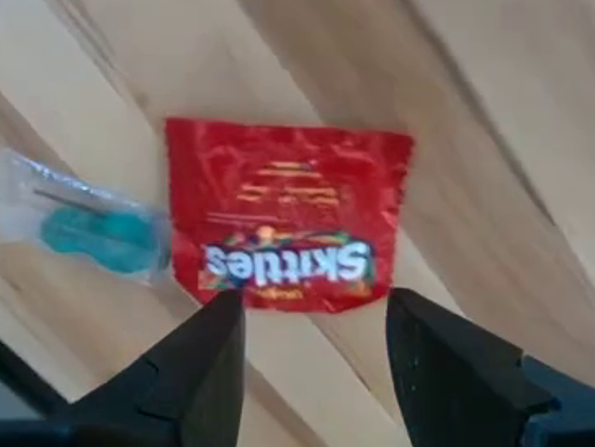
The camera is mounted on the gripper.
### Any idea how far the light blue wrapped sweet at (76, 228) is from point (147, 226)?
Straight line: 30 millimetres.

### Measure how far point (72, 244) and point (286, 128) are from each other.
They're about 99 millimetres apart.

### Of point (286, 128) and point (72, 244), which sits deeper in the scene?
Point (72, 244) sits farther back.

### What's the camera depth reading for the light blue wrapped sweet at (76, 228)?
Estimated at 204 millimetres.

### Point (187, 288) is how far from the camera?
The camera is 203 millimetres from point (187, 288).

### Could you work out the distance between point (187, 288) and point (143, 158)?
They're about 53 millimetres apart.

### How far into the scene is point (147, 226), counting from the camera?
Depth: 201 millimetres.

